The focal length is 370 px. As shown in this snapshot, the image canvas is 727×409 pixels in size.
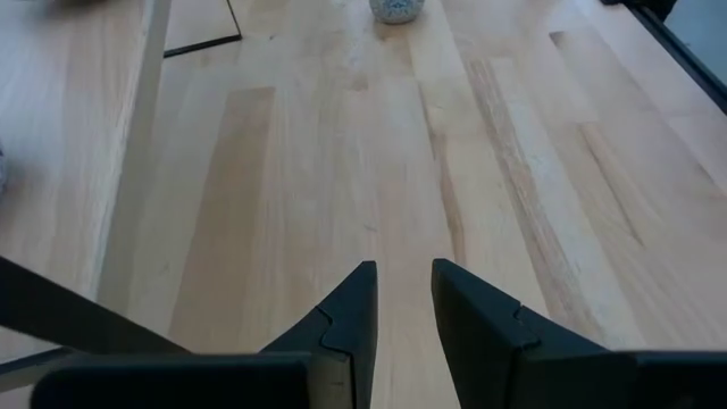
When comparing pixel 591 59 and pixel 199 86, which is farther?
pixel 199 86

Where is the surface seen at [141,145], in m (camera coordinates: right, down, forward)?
(-0.077, -0.021, 0.125)

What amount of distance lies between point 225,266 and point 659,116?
0.356m

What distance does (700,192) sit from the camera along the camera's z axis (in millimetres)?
251

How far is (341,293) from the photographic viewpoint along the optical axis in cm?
8.1

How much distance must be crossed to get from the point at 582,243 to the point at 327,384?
24.4cm

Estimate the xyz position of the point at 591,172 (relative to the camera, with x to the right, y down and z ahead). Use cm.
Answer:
(16.6, -2.7, 27.0)

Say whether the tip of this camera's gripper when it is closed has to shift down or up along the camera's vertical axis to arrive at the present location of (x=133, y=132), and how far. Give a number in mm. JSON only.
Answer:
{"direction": "up", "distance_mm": 45}

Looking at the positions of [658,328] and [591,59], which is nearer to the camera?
[658,328]

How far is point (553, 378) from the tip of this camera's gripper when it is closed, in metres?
0.064

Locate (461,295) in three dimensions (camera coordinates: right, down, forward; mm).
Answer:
(21, 19, 80)

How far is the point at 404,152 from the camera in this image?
29.8cm

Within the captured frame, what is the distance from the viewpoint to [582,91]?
0.320 meters

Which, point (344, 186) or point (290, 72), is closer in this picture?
point (344, 186)

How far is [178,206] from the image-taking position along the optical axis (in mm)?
289

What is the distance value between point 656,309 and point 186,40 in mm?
513

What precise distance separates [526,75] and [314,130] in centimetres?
20.3

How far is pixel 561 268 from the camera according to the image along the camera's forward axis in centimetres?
23.0

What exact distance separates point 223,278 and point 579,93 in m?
0.327

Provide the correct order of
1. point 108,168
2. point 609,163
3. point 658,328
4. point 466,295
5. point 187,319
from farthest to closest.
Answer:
1. point 609,163
2. point 187,319
3. point 658,328
4. point 108,168
5. point 466,295

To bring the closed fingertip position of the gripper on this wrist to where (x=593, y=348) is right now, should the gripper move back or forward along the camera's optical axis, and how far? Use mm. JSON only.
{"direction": "back", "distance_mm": 52}

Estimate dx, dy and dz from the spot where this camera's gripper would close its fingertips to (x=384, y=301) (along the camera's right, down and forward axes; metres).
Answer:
(0.001, 0.039, 0.120)

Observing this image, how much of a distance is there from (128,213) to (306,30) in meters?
0.376

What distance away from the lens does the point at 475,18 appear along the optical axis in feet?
1.318

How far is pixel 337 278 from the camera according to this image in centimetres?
24.1

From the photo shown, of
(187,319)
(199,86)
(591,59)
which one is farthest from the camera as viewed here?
(199,86)

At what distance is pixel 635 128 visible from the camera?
0.948 feet
